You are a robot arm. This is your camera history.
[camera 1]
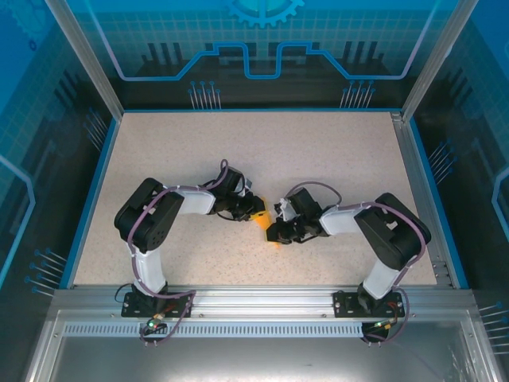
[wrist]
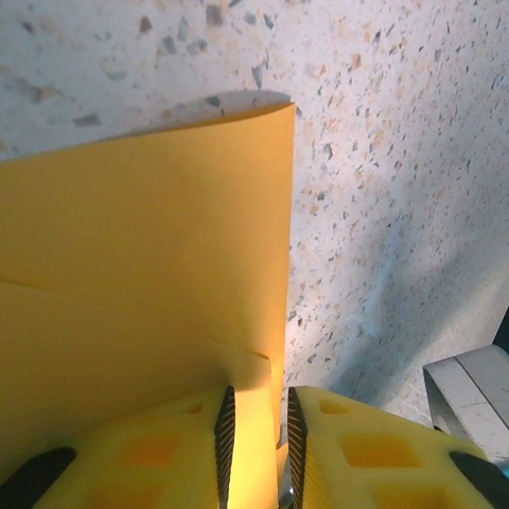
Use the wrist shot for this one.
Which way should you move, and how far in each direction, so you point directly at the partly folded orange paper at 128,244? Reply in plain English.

Just 20 mm left and 47 mm up.

